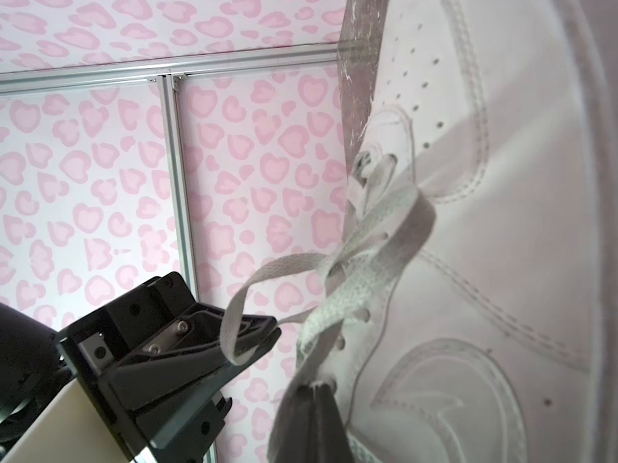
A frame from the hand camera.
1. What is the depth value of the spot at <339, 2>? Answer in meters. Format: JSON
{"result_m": 0.546}
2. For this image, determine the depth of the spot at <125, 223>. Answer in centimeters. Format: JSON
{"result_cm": 75.3}
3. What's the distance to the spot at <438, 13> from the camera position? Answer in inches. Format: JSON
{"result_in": 3.9}
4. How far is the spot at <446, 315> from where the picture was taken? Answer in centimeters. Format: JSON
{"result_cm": 8.9}
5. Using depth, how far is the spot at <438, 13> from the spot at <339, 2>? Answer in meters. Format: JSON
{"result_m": 0.551}
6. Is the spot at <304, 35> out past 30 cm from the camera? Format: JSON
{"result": true}
